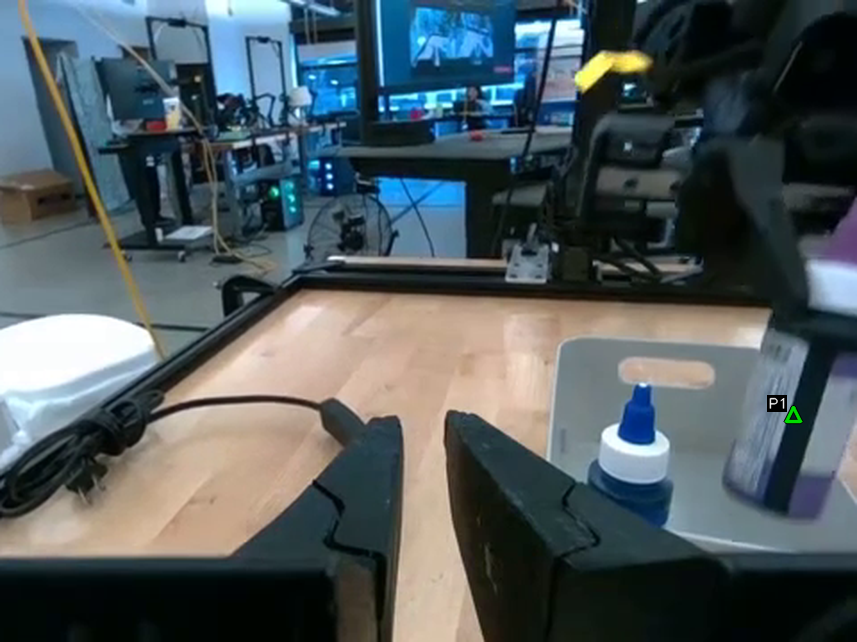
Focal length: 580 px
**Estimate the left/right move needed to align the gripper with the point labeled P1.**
6.0 inches to the right.

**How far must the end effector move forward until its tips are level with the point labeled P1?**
3.8 inches.

